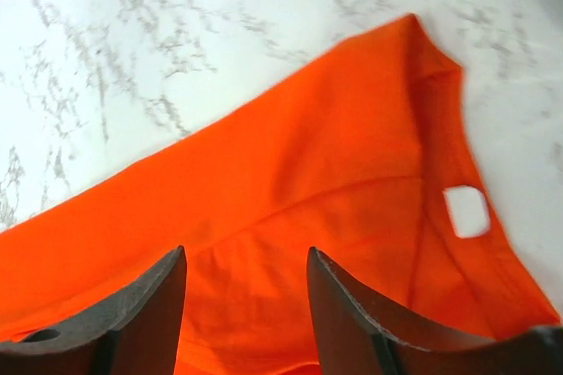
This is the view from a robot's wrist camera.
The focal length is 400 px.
- depth at the small white tag seen at (467, 206) (metres): 0.21
- true distance the orange cloth seen at (337, 163) to the small white tag seen at (467, 206) (metres): 0.08
- the orange cloth seen at (337, 163) distance to camera (metres): 0.24
- the small white tag seen at (467, 206) len (metres): 0.03
